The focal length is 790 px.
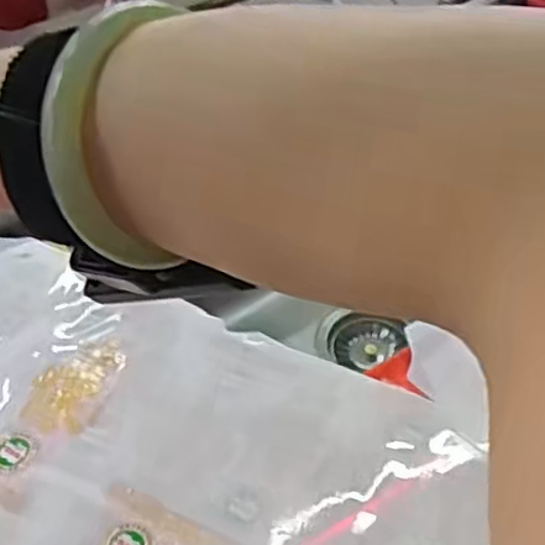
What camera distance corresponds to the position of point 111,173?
207 millimetres

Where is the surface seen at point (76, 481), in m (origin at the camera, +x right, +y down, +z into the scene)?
(-0.133, 0.142, 0.534)

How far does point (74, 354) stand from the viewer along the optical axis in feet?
1.998

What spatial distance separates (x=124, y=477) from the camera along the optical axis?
0.535m

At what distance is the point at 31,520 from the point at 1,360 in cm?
13.8

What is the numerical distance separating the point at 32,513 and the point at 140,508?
0.239ft

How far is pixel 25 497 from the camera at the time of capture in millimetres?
527

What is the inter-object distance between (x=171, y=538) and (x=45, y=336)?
0.210m

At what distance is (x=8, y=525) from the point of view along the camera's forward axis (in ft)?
1.671

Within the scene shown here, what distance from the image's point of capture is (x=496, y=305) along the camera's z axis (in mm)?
135

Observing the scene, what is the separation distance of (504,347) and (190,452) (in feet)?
1.385

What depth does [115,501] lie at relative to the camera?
523mm

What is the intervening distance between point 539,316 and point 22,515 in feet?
1.517

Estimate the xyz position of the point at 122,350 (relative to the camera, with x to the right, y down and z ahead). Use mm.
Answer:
(-118, 61, 620)

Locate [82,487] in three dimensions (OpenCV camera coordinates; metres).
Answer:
(-0.129, 0.145, 0.531)

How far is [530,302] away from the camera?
132 millimetres

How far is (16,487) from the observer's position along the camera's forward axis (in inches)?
20.92

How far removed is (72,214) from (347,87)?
8.8cm
